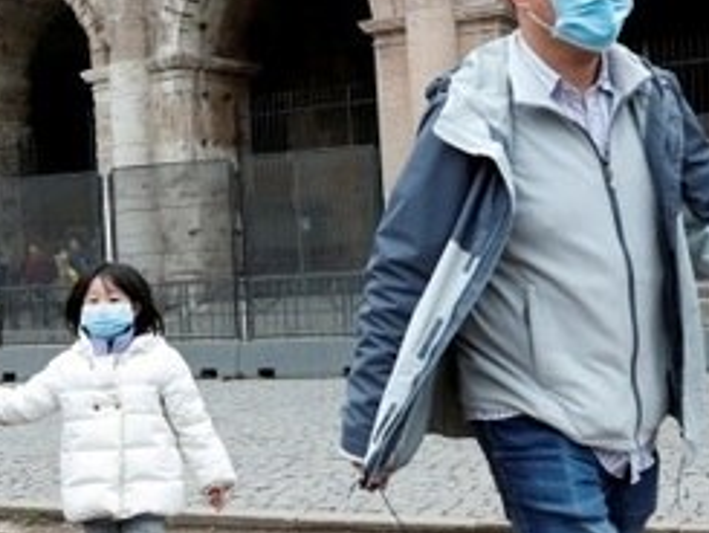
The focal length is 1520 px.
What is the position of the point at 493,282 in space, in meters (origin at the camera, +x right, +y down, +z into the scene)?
(0.29, 0.03, 3.23)

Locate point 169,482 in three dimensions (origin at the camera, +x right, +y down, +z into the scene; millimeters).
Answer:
(-569, 663, 4642)

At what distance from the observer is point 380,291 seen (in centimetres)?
323

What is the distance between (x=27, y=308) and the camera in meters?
16.5

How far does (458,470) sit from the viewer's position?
836 centimetres

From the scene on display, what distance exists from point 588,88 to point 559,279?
1.44 ft

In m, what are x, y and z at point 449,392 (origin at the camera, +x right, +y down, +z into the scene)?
(0.21, 0.28, 3.39)

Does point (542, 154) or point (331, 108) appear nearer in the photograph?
point (542, 154)

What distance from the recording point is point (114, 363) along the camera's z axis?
15.4 ft

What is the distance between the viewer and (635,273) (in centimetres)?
330

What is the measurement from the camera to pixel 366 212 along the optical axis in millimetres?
15591

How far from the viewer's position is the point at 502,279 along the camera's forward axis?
323 cm

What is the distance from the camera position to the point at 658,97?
3.41m

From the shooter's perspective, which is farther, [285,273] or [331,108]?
[331,108]

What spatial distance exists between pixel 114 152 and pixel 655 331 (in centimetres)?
1651

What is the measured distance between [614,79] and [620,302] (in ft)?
1.63

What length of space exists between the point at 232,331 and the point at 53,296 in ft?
6.87

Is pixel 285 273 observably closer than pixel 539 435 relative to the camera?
No

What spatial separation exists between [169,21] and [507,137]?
1648 cm

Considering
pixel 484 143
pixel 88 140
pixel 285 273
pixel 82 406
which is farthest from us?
pixel 88 140

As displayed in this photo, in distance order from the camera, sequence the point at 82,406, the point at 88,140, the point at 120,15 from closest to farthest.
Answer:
1. the point at 82,406
2. the point at 120,15
3. the point at 88,140

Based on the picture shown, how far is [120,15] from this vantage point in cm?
1928

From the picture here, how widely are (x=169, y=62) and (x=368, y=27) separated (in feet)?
9.51
